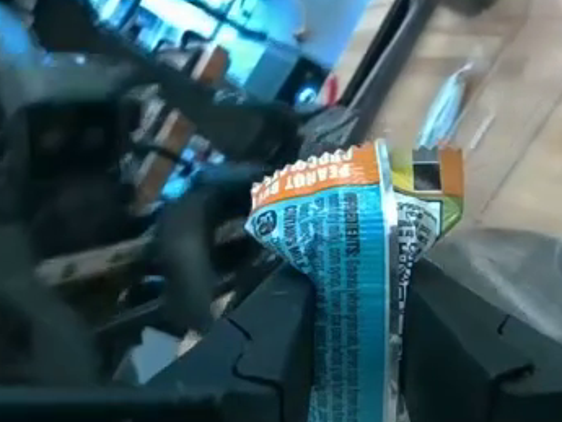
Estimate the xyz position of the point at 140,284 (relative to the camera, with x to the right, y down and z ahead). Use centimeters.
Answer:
(-6.2, 3.3, 24.3)

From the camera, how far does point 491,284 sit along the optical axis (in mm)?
413

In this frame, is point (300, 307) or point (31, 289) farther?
point (31, 289)

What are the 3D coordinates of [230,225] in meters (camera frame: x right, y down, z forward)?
(-0.025, 0.007, 0.271)

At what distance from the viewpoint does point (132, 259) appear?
0.795 feet

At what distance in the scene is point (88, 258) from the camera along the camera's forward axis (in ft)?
0.761

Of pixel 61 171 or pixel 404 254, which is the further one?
pixel 61 171

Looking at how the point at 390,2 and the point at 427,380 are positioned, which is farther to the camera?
the point at 390,2

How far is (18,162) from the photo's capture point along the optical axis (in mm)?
225

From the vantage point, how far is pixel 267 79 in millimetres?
2032

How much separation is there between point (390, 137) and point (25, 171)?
1.527 ft

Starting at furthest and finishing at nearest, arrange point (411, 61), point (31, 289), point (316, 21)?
point (316, 21), point (411, 61), point (31, 289)

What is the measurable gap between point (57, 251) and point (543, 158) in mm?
369

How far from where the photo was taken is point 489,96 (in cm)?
50.3

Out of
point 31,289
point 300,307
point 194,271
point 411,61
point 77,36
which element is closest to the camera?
point 300,307

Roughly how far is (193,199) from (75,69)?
76 millimetres

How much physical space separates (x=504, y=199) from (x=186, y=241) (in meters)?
0.313

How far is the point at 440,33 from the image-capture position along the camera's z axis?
24.55 inches

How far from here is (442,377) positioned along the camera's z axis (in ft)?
0.246

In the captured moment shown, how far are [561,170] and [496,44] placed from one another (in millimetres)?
190

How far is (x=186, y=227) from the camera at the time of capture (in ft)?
0.762

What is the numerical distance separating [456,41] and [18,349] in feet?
1.805

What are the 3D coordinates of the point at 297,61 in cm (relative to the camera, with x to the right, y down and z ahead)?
(6.2, -55.5, 194.6)
